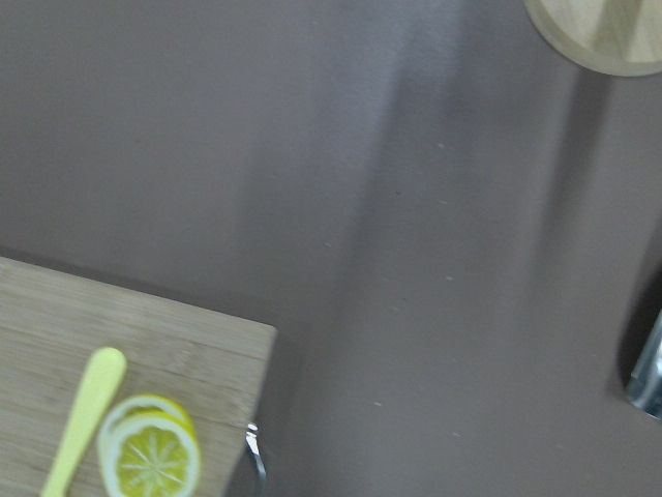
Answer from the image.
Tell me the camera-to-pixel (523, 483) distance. 12.5 in
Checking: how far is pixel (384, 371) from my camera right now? 12.7 in
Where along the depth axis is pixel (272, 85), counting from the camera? 13.3 in
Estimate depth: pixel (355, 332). 12.8 in
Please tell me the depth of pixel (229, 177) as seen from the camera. 13.1 in
